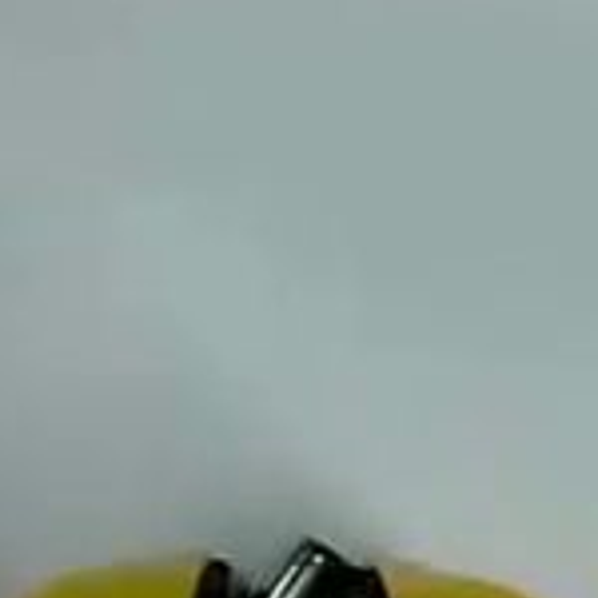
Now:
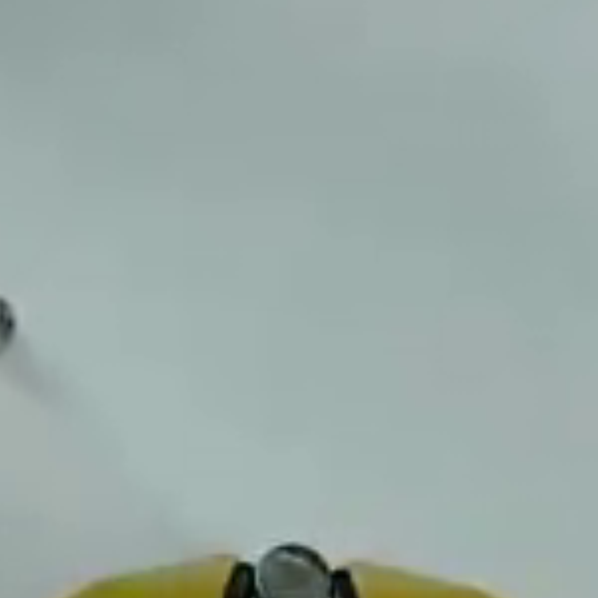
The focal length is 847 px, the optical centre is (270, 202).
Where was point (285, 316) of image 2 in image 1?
[288, 464]
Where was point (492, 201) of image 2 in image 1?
[597, 240]
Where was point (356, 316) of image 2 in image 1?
[397, 458]
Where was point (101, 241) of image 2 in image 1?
[15, 347]
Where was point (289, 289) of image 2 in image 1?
[293, 417]
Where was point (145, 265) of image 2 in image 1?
[78, 386]
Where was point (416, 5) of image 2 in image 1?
out of view
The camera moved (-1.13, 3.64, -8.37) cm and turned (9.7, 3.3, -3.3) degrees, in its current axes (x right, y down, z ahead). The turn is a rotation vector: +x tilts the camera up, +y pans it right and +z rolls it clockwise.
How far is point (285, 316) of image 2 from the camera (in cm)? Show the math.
In image 1: (288, 464)
Lens distortion: too large to triangulate
Estimated depth ≈ 20.9 cm
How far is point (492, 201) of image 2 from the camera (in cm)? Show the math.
In image 1: (597, 240)
Lens distortion: too large to triangulate
Estimated depth ≈ 23.5 cm
